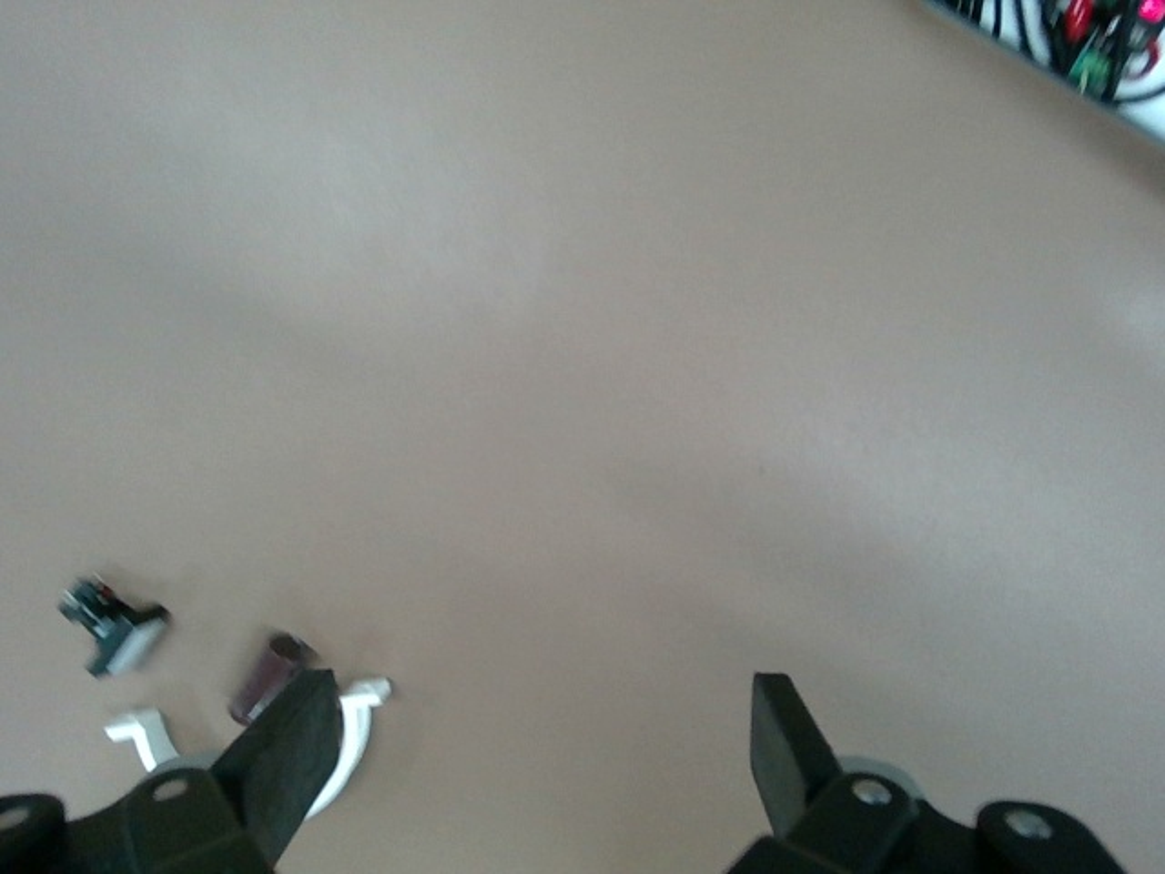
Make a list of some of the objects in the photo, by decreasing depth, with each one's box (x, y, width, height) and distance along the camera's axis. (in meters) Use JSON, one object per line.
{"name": "white plastic hook", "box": [106, 677, 285, 141], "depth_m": 0.498}
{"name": "dark brown cylinder", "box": [229, 632, 84, 95], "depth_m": 0.481}
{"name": "black metal connector", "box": [58, 577, 111, 100], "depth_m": 0.474}

